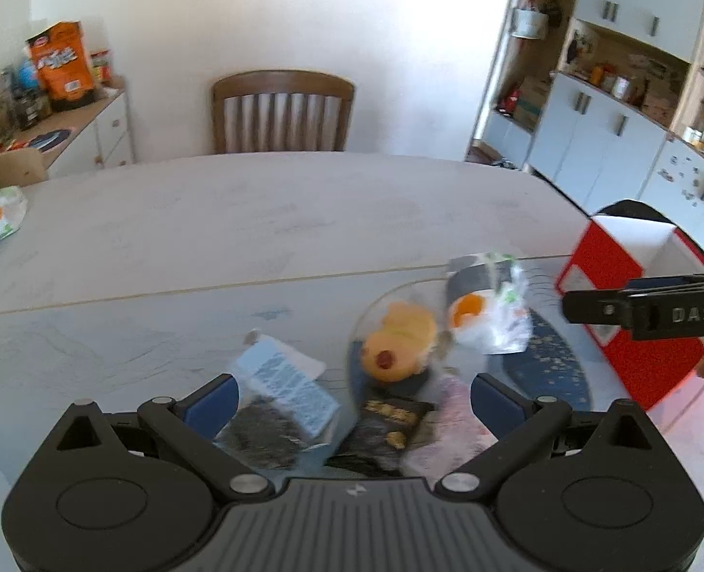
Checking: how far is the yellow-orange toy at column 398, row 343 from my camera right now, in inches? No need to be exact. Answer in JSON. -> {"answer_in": 10}
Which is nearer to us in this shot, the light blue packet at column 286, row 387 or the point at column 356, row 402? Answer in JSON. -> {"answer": "light blue packet at column 286, row 387"}
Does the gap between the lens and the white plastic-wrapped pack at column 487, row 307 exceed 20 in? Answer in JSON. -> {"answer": false}
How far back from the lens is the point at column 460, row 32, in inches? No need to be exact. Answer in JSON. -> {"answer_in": 40}
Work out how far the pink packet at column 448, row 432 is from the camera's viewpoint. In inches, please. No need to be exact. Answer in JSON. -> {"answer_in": 8}
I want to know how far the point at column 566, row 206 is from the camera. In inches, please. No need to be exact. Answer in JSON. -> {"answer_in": 24}
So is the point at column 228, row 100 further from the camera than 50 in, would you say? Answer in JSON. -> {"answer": false}
